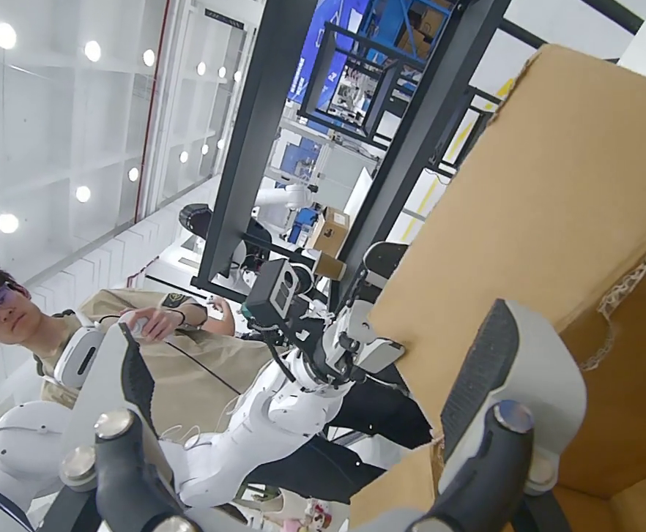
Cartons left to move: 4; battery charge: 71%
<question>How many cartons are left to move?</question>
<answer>There are 4 cartons left to move.</answer>
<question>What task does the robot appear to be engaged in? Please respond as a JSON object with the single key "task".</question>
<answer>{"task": "handling a cardboard box"}</answer>
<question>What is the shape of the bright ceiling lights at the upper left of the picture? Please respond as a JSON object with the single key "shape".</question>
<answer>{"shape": "round"}</answer>
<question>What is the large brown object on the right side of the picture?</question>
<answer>A cardboard box</answer>
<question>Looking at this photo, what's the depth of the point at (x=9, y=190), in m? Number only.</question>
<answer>3.7</answer>
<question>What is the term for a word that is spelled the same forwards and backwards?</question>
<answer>Such a word is called a palindrome.</answer>
